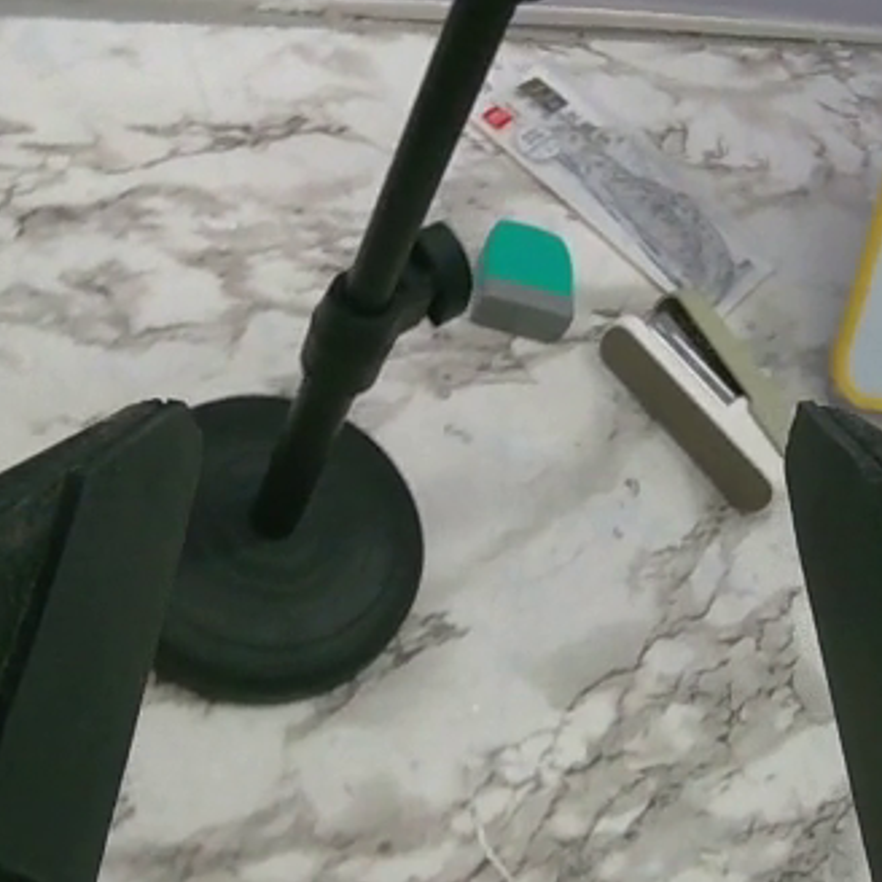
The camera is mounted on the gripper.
**Suppose the picture is rotated 360 degrees. Which side of the gripper would the black mic pole at x=302, y=560 then be on, right or left? Return JSON.**
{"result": "left"}

**Without any mirroring error, which side of the gripper does the black mic pole at x=302, y=560 show up on in the camera image, right or left? Return JSON.**
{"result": "left"}

